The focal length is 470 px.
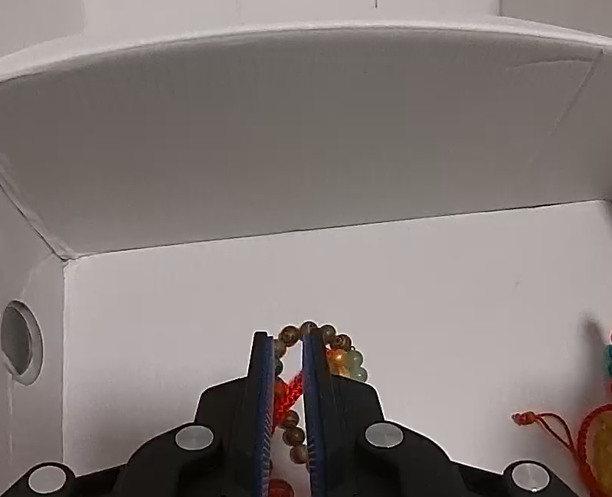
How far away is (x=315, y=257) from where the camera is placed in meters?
0.23

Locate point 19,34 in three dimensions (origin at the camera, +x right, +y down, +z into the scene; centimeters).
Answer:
(-13.4, -10.0, 17.4)

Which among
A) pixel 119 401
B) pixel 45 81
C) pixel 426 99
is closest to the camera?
pixel 45 81

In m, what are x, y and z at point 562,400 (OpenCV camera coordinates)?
(0.128, 0.076, 0.201)

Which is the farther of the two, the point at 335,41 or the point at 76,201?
the point at 76,201

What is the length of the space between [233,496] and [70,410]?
0.15 metres

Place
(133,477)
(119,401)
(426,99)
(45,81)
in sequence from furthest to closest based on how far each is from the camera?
(119,401) → (426,99) → (45,81) → (133,477)

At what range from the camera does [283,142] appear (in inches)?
6.68

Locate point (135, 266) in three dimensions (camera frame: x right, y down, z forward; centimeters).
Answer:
(-8.2, 0.9, 21.8)

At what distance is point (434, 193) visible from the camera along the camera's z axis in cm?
22.1

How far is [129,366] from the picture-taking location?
197mm

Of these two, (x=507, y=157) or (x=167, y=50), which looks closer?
(x=167, y=50)

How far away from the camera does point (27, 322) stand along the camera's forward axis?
16.9 centimetres

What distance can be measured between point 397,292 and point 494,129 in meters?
0.09

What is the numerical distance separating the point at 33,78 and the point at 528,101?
179 millimetres

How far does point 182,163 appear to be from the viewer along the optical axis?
170 mm

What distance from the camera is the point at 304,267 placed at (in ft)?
0.74

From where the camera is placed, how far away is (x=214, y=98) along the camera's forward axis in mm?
143

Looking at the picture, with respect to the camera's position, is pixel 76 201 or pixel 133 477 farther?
pixel 76 201

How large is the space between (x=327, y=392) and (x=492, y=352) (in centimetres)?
14.7

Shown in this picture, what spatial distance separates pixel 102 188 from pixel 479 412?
0.624ft

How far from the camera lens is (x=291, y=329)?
20.8 centimetres

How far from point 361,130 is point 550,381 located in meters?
0.15
